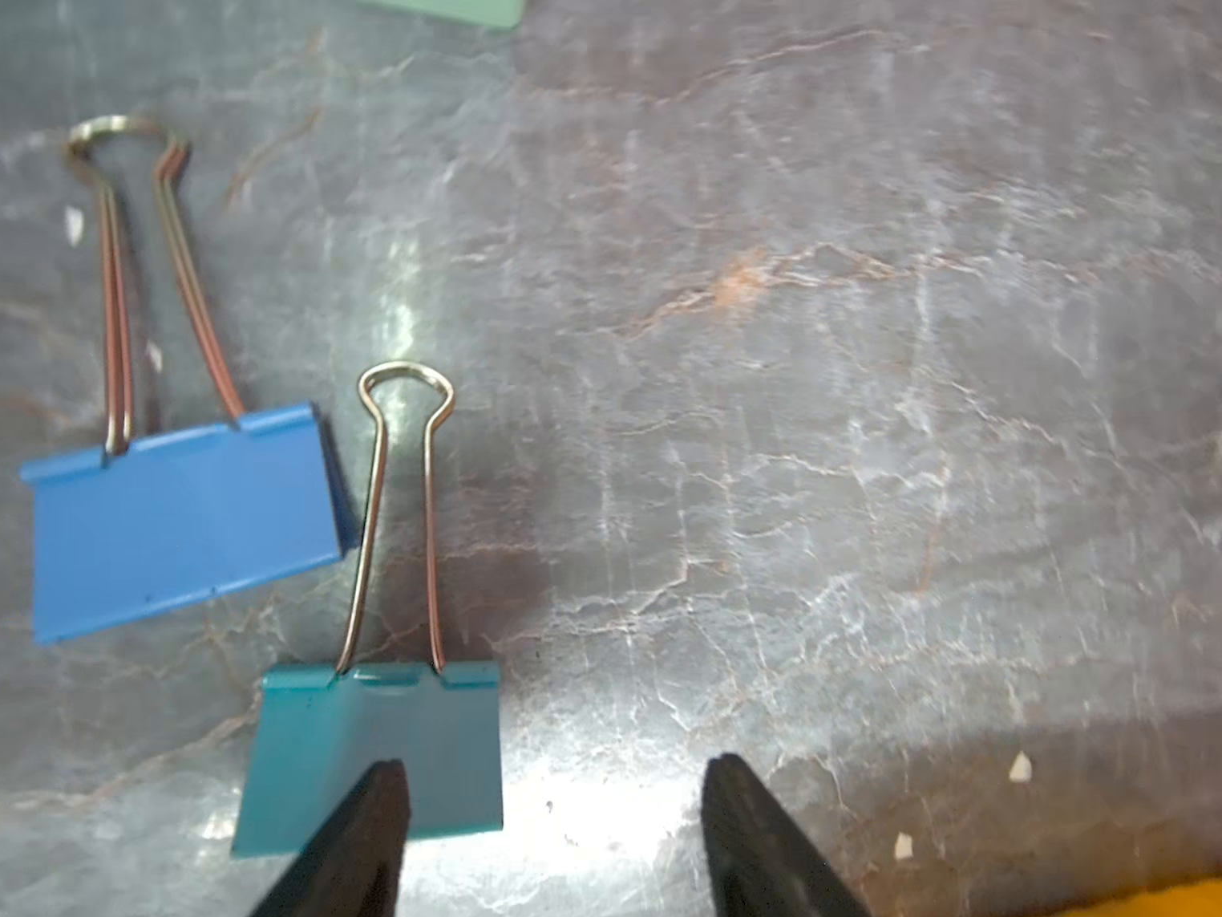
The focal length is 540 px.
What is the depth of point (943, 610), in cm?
16.5
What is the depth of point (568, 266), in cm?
13.8
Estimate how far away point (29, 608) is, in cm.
11.1
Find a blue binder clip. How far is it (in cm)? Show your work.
Pixel: (173, 519)
Edges: (147, 118), (189, 603)
Size in the image = sqrt((189 - 147)^2 + (603 - 118)^2) = 487 px
Real size: about 9.8 cm
Distance = focal length * real size / size in the image = 540 * 9.8 / 487 = 10.9 cm
